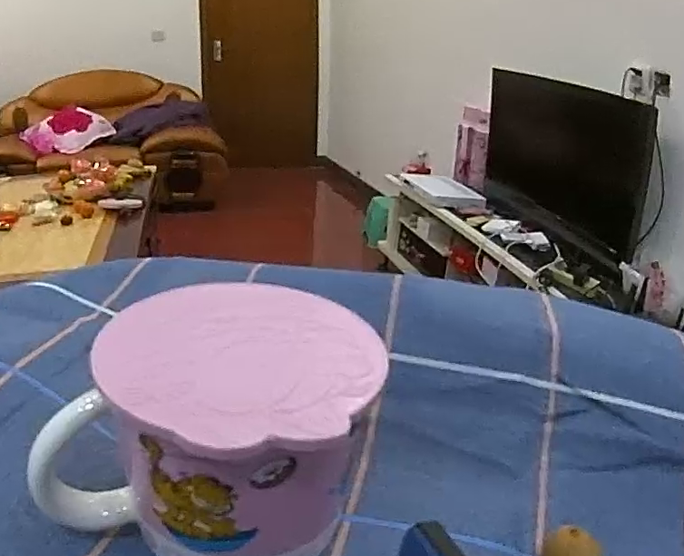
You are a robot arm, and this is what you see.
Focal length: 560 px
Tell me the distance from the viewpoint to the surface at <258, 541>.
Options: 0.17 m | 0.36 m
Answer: 0.17 m
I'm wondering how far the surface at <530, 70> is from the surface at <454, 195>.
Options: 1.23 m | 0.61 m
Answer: 0.61 m
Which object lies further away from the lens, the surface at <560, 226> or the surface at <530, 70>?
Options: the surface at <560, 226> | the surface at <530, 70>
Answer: the surface at <530, 70>
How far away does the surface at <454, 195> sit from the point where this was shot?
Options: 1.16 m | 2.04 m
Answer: 2.04 m
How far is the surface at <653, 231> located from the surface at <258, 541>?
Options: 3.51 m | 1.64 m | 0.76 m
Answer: 1.64 m
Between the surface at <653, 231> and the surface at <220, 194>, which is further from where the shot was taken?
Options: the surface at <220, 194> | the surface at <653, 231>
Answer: the surface at <220, 194>
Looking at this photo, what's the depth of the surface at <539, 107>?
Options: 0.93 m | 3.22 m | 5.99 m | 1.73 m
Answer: 1.73 m
